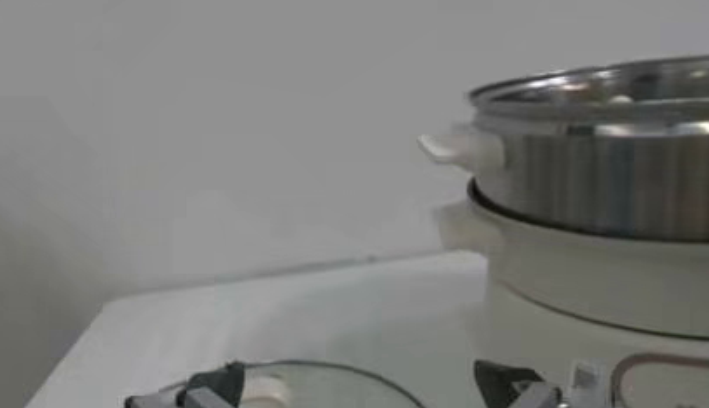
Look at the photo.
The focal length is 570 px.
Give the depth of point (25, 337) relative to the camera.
roughly 719 mm
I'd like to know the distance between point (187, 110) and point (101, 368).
roughly 302 mm
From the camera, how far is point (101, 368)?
roughly 540 mm
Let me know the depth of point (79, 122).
roughly 661 mm
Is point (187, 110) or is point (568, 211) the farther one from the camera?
point (187, 110)
